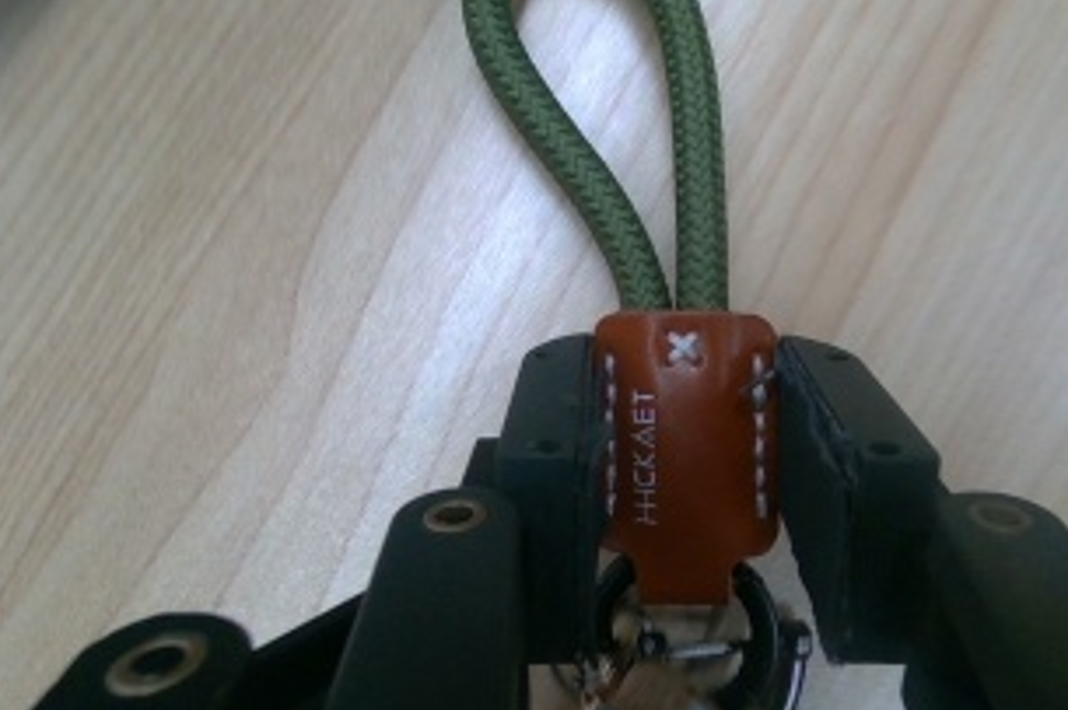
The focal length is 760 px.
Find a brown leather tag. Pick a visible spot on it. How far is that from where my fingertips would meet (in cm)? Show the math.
Where the fingertips would meet: at (671, 380), depth ≈ 10.8 cm
Brown leather tag: at (681, 358), depth ≈ 9.2 cm
Forward = object depth - fingertip depth = 9.2 - 10.8 = -1.6 cm
Right of the fingertips ≈ 0.1 cm
Down from the fingertips ≈ -0.2 cm
Total distance = sqrt(forward^2 + right^2 + down^2) = sqrt((-1.6)^2 + 0.1^2 + (-0.2)^2) = 1.6 cm
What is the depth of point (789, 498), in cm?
9.3
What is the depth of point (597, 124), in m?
0.116
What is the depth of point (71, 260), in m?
0.114
